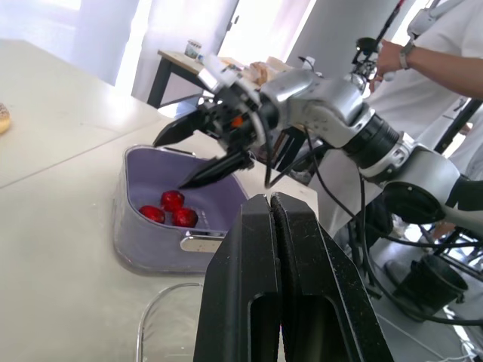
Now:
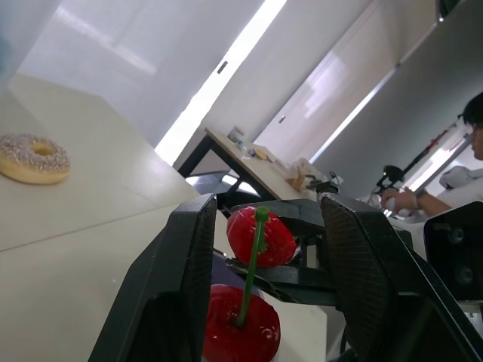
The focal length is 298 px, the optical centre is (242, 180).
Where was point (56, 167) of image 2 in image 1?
out of view
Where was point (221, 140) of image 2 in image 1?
[179, 59]
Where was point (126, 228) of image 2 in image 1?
[94, 158]
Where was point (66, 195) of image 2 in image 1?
[19, 143]
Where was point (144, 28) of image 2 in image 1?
out of view
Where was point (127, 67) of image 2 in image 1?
out of view
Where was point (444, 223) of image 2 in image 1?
moved
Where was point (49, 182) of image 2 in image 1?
out of view
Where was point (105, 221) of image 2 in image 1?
[69, 157]
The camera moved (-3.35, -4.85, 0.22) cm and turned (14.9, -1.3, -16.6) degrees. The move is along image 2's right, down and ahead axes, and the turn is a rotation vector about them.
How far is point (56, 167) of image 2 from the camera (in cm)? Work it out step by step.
In image 1: out of view, so can't triangulate
Estimated depth ≈ 38.8 cm
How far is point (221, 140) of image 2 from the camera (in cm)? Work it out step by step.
In image 1: (179, 59)
Lens distortion: small
Without the rotation = (179, 59) rotated by (-14.9, 1.3, 16.6) degrees = (214, 131)
Disparity in y = 131 - 140 = -9 px, too small to triangulate
Estimated depth ≈ 139.3 cm
